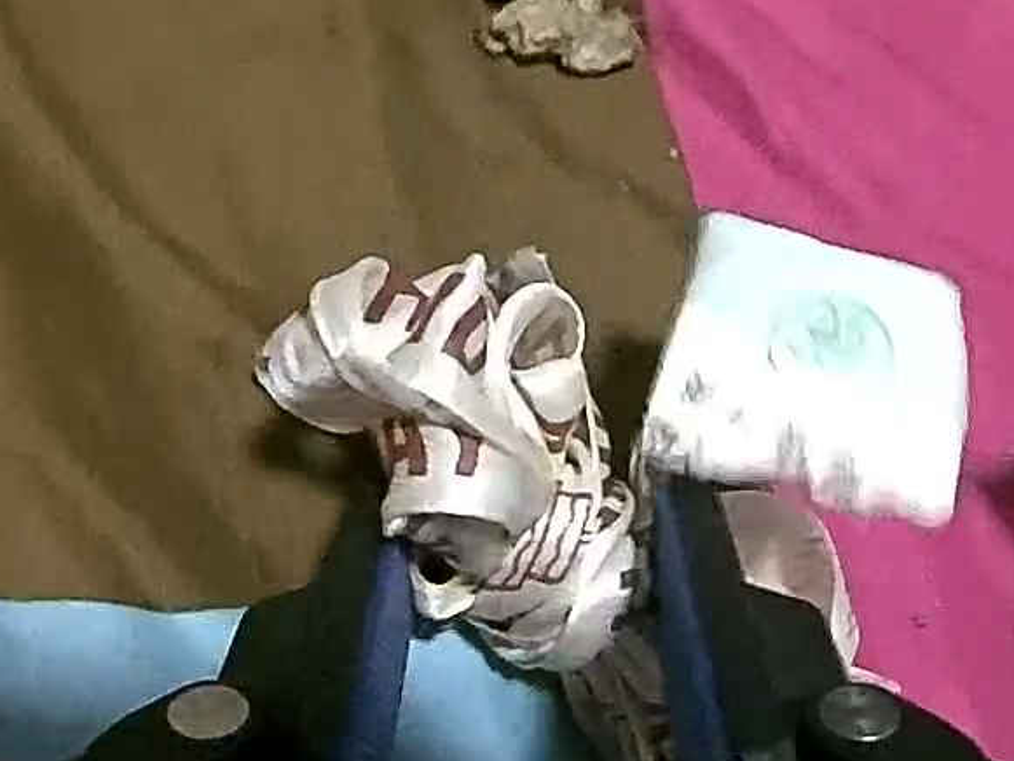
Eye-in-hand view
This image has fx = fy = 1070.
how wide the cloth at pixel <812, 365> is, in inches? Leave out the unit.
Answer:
1.3
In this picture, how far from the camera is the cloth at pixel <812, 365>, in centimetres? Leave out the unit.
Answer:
11.0
